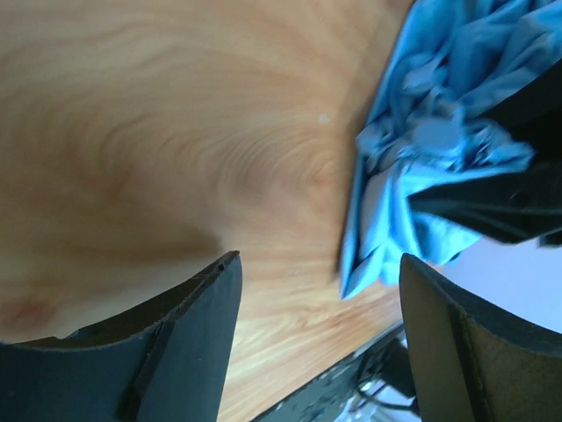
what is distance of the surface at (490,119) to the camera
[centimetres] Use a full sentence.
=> The distance from the camera to the surface at (490,119) is 18.0 centimetres.
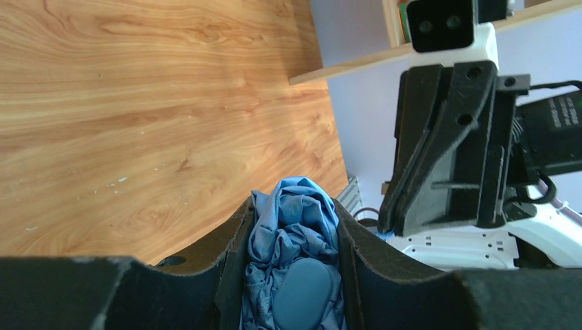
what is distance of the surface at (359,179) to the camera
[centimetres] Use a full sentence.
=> The distance from the camera to the surface at (359,179) is 86.3 centimetres.
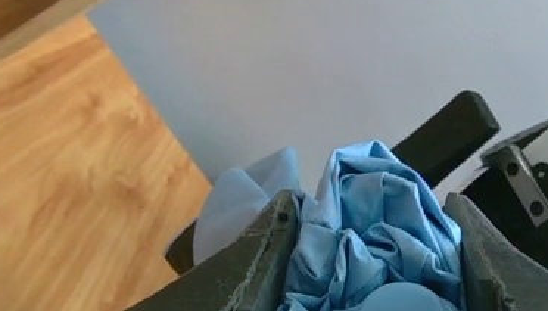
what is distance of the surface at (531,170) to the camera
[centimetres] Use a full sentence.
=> The distance from the camera to the surface at (531,170) is 25.7 centimetres.
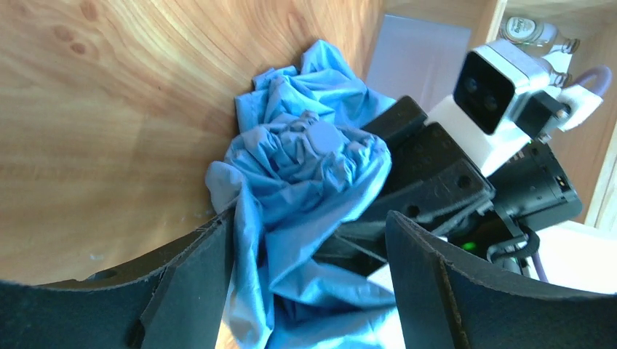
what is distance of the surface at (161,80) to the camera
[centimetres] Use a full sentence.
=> The distance from the camera to the surface at (161,80) is 12.5 centimetres.
